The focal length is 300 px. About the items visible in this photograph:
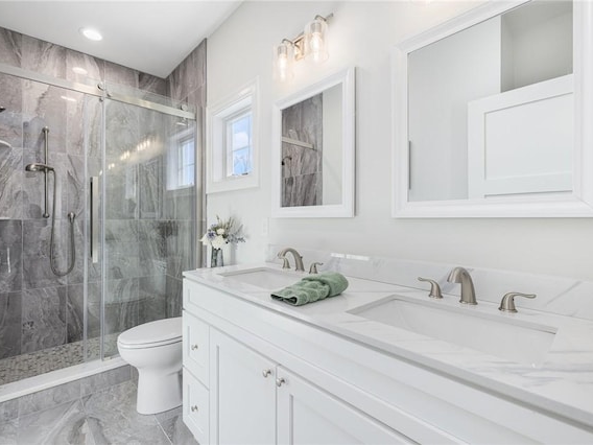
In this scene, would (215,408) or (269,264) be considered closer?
(215,408)

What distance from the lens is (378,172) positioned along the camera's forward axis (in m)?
1.30

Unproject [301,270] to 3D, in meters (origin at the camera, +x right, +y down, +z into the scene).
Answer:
(0.02, 0.24, 1.54)

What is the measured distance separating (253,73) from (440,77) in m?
1.27

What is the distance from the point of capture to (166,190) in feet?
7.58

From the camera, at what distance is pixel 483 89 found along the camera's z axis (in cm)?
103

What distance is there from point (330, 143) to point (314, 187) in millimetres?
236

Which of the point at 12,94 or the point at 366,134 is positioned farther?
the point at 12,94

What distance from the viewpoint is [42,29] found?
7.47 ft

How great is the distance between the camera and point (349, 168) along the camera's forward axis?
54.4 inches

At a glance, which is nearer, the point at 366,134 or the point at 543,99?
the point at 543,99

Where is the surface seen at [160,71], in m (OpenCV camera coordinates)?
(-1.37, -1.51, 2.98)

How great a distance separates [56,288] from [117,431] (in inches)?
58.6

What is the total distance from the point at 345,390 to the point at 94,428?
65.7 inches

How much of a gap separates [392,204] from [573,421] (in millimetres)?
866

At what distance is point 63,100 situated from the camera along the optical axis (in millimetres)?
2506

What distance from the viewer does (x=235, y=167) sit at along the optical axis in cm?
225

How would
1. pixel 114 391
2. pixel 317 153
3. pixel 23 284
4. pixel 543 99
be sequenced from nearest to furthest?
pixel 543 99 → pixel 317 153 → pixel 114 391 → pixel 23 284

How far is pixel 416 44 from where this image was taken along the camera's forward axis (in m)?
1.17

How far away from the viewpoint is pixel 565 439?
1.48ft

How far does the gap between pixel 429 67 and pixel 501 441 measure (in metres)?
1.16

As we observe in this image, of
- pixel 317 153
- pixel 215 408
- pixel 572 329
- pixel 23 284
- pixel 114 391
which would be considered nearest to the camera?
pixel 572 329

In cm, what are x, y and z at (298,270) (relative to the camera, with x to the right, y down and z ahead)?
(1, 25, 155)
